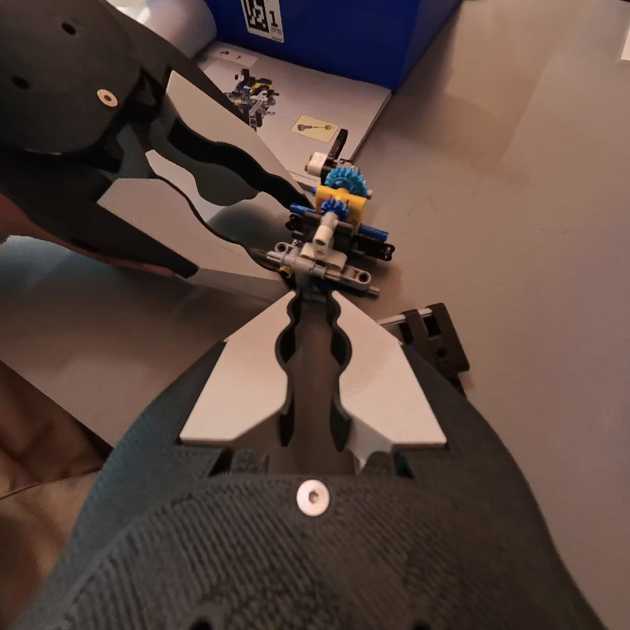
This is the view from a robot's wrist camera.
For this image, determine the depth of the spot at pixel (495, 164). (in metres) Reply in plain English. The distance between the camera and the spot at pixel (495, 164) comes out to 0.204 meters.
For this image, determine the depth of the blue bin located at (341, 34). (in metres) Reply in plain English. The distance between the camera and the blue bin located at (341, 34) comes out to 0.213 meters.
For this image, determine the depth of the spot at pixel (626, 383). (in metres) Reply in plain English. The distance between the camera and the spot at pixel (626, 383) comes out to 0.147 meters.
For this image, determine the depth of the spot at pixel (70, 547). (in metres) Reply in plain English. The distance between the camera and the spot at pixel (70, 547) comes out to 0.047 meters.
For this image, determine the depth of the spot at pixel (122, 201). (in metres) Reply in plain English. The distance between the camera and the spot at pixel (122, 201) comes out to 0.100 meters.
